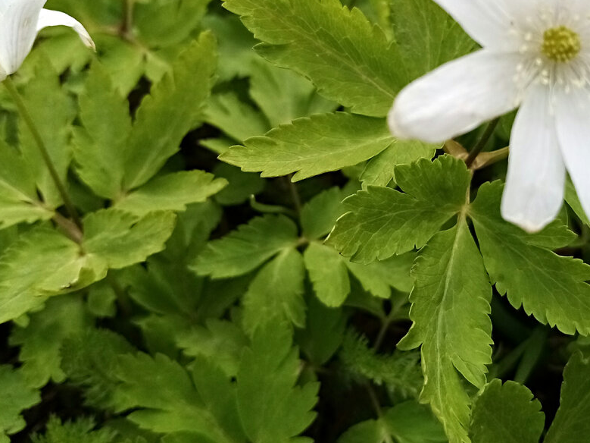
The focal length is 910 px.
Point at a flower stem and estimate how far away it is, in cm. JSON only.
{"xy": [41, 149], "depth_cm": 13.0}
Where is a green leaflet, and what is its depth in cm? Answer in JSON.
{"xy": [451, 328], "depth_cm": 11.4}
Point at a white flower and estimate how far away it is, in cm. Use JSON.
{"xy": [582, 37], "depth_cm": 10.6}
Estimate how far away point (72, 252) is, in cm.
13.0
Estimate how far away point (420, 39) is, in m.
0.124
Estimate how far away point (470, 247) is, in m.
0.118
